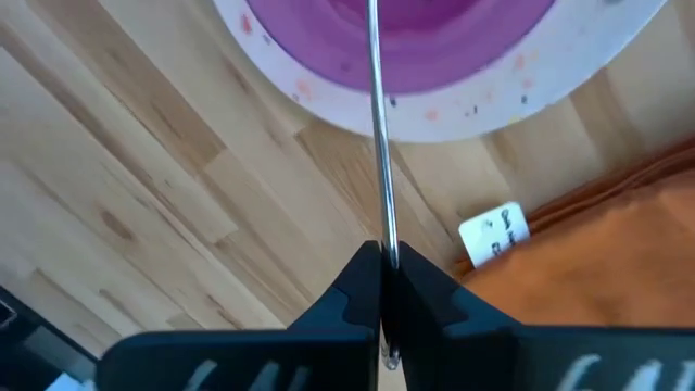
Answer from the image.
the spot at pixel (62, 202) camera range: 30.7 cm
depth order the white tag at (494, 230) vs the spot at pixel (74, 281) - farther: the spot at pixel (74, 281)
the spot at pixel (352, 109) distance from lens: 19.1 cm
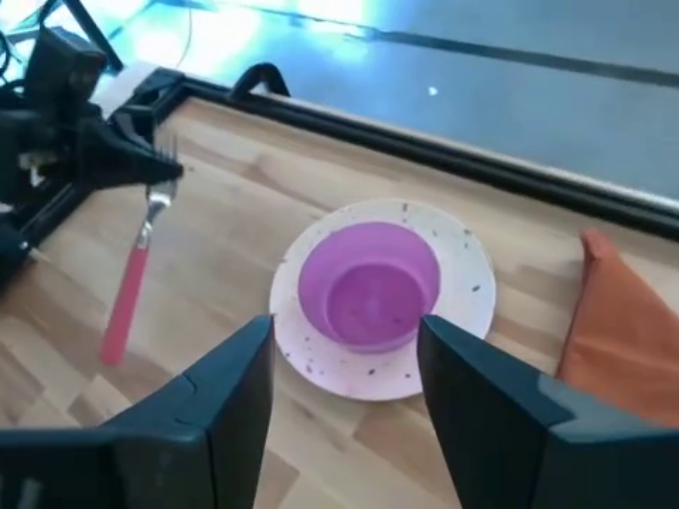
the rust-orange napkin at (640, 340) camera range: 35.9 cm
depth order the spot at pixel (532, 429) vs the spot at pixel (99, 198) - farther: the spot at pixel (99, 198)
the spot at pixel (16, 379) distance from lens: 48.3 cm
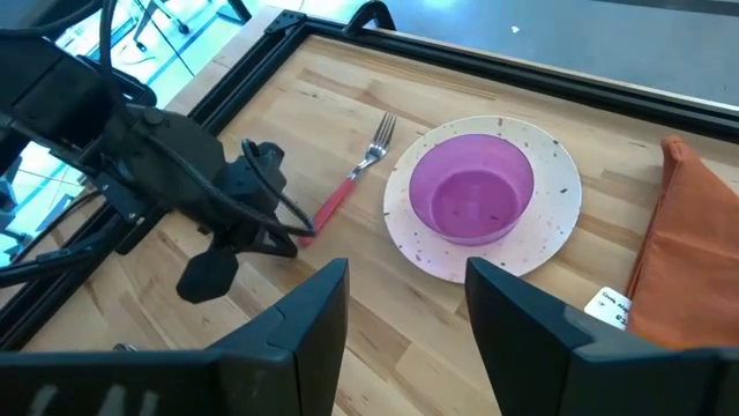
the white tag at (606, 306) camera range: 31.6 cm
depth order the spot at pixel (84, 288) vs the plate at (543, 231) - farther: the spot at pixel (84, 288)
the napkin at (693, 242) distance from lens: 31.4 cm
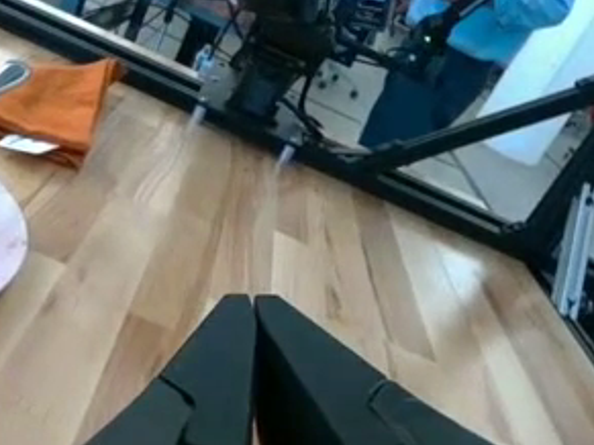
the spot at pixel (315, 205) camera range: 64.7 cm
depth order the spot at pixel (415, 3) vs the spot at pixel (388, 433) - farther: the spot at pixel (415, 3)
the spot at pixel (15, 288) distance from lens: 33.6 cm
